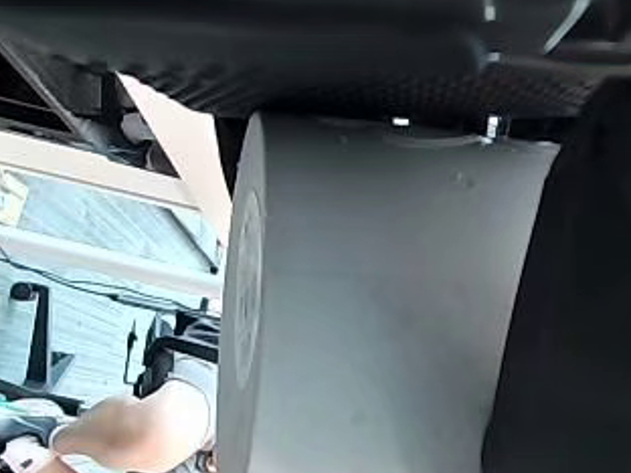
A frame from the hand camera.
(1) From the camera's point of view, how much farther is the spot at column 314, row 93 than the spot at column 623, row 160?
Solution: approximately 4 centimeters
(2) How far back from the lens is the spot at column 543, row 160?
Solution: approximately 9 centimeters
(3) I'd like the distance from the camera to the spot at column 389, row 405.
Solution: approximately 8 centimeters
